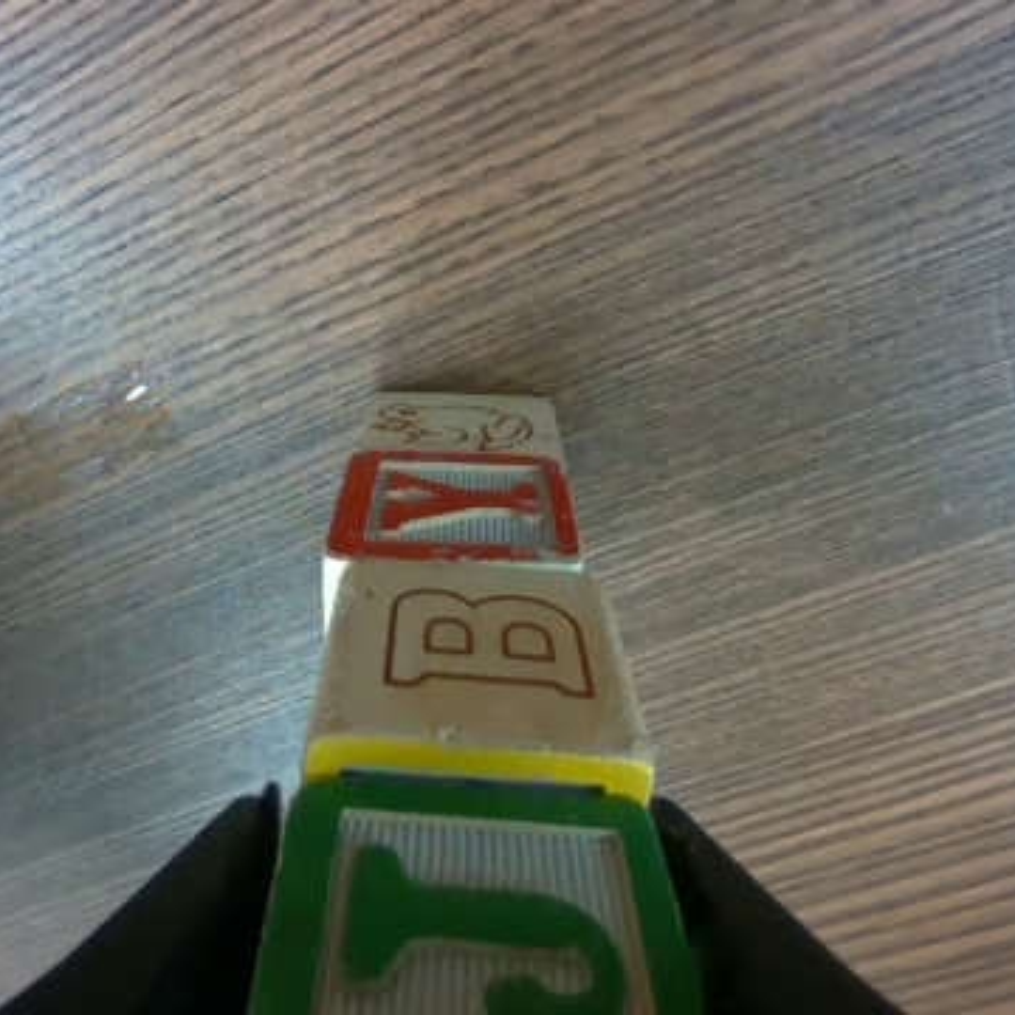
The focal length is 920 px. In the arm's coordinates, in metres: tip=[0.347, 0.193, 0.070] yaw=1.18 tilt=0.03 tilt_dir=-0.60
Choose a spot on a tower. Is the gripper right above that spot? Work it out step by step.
Tower: pixel (452, 663)
Spot straight below the gripper: (461, 503)
Error right in the picture ≈ -0.001 m
Error up in the picture ≈ 0.022 m, ignoring height (the point only appears below the landing spot because of the viewpoint)
Picture right, in the arm's axes = (cos(yaw), sin(yaw)) = (cos(1.18), sin(1.18)) = (0.381, 0.925)
Picture up, in the arm's axes = (-sin(yaw), cos(yaw)) = (-0.925, 0.381)
Move = error right * picture right + error up * picture up = -0.001 * (0.381, 0.925) + 0.022 * (-0.925, 0.381) = (-0.021, 0.007) m
Goal = tip + move = (0.347, 0.193) + (-0.021, 0.007) = (0.326, 0.200) m
Distance to move = sqrt((-0.021)^2 + 0.007^2) = 0.022 m
Lined up (within 0.02 m)? 0.022 >= 0.02, so no
